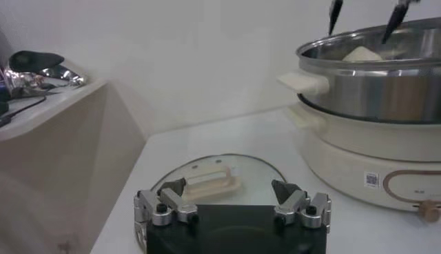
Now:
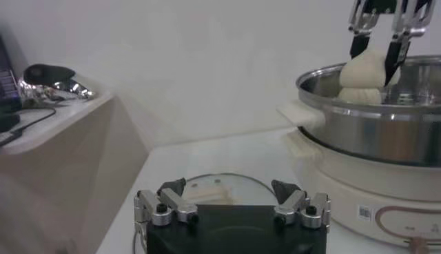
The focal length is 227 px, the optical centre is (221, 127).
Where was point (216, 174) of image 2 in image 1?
[217, 155]
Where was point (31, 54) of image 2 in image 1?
[18, 43]
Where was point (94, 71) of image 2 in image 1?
[84, 57]
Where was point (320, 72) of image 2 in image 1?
[320, 42]
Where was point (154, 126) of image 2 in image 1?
[150, 112]
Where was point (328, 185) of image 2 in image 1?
[332, 155]
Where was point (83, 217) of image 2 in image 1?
[84, 210]
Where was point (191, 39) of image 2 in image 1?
[183, 18]
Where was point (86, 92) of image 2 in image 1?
[77, 79]
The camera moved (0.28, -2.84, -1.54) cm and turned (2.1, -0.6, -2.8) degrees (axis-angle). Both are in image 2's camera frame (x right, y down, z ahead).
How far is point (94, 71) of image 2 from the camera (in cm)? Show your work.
Same point in image 1: (84, 57)
Lens distortion: small
With the camera's turn undone = (84, 57) rotated by (-2.1, 0.6, 2.8) degrees = (92, 60)
Parallax in y = 60 - 71 = -11 px
Pixels from centre = 60 - 127 = -67 px
Depth = (focal length · move down - pixels from centre · move ahead) / parallax = (227 · (-2.84) - (-67) · (-1.54)) / (-11) = (-644.68 - 103.18) / (-11) = -747.86 / (-11) = 68.0 cm
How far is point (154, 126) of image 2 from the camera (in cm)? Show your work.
Same point in image 1: (150, 112)
Lens distortion: small
With the camera's turn undone = (150, 112) rotated by (-2.1, 0.6, 2.8) degrees = (153, 117)
Parallax in y = 117 - 126 = -9 px, too small to triangulate
Depth ≈ 73.7 cm
